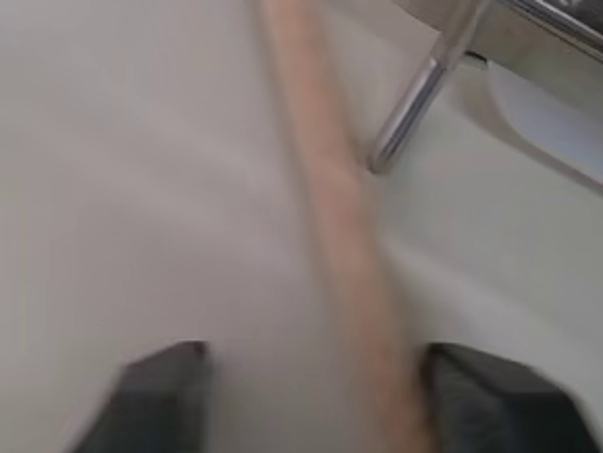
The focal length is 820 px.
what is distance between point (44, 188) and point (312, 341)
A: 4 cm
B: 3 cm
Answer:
A: 4 cm
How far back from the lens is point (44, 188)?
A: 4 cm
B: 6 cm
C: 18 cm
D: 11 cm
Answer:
D: 11 cm
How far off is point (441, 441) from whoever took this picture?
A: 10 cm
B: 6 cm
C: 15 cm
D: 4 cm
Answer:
A: 10 cm
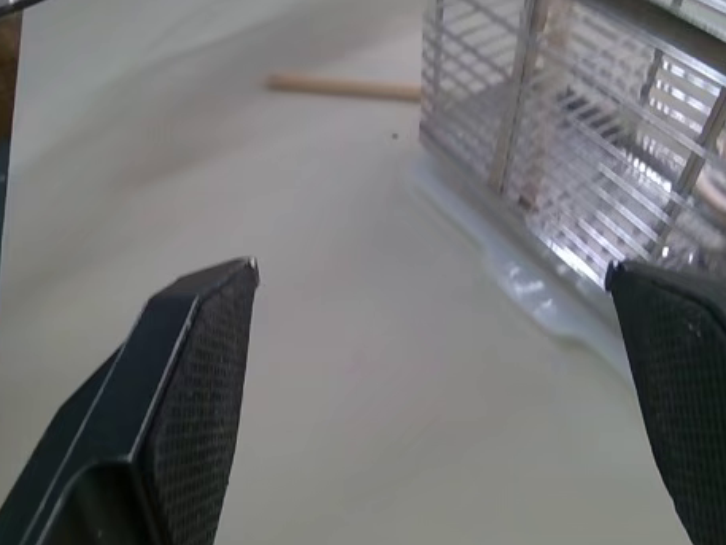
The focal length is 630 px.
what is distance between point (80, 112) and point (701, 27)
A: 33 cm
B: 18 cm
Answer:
A: 33 cm
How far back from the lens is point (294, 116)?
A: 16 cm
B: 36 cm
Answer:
B: 36 cm
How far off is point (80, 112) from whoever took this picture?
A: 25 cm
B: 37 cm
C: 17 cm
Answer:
B: 37 cm
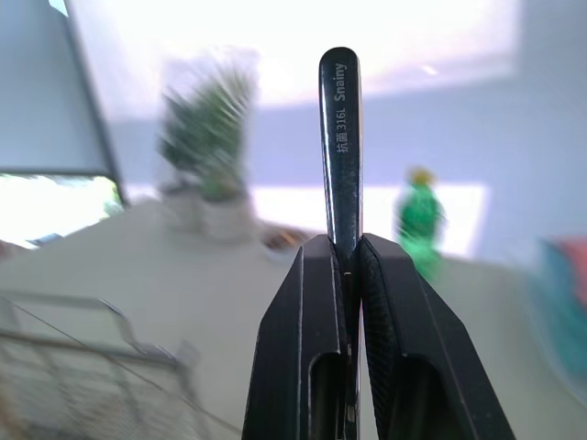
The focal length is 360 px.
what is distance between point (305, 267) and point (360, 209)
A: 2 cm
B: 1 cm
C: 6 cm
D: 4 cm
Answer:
A: 2 cm
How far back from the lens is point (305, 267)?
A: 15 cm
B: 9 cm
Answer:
B: 9 cm
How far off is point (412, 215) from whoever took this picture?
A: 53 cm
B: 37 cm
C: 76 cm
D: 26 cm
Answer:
A: 53 cm
